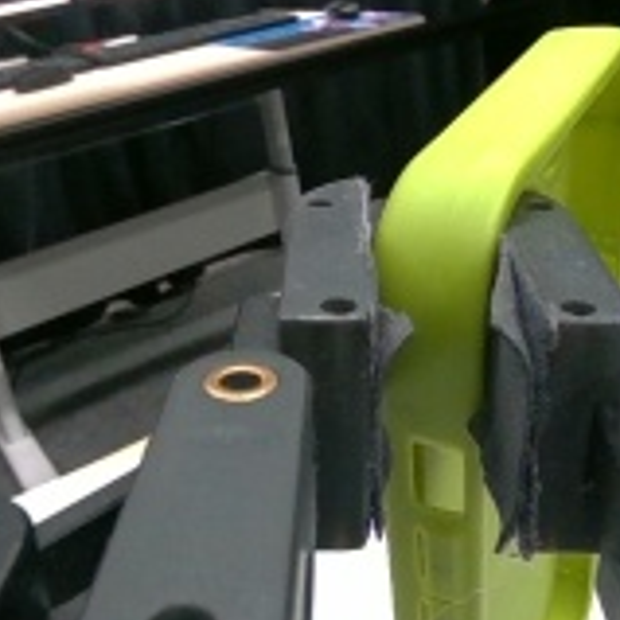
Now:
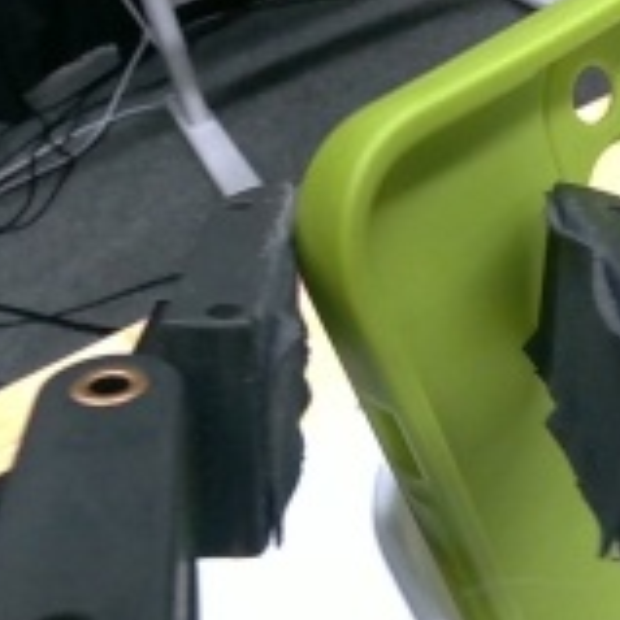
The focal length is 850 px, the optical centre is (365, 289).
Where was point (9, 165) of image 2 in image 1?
out of view
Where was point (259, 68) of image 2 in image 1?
[79, 388]
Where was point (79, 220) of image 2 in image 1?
out of view
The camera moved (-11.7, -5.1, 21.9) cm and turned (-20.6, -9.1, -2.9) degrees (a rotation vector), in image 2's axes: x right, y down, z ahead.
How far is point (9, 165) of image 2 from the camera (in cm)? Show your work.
Same point in image 1: out of view, so can't triangulate
Depth by eye ≈ 169.4 cm
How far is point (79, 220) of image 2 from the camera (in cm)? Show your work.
Same point in image 1: out of view, so can't triangulate
Depth by eye ≈ 152.6 cm
